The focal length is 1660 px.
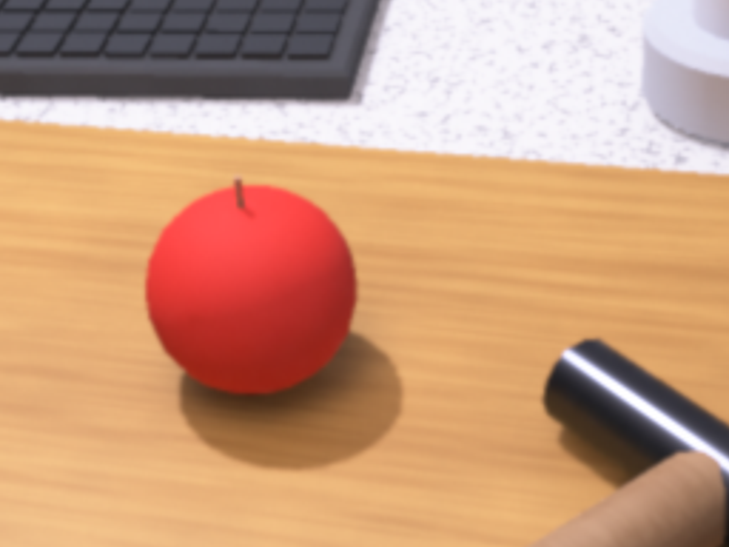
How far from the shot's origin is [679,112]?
1.990 feet

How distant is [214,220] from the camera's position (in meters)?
0.482

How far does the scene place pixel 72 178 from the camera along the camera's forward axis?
2.024 feet

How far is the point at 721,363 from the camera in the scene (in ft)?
1.661

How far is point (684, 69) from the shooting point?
0.594m

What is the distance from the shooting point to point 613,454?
1.507ft
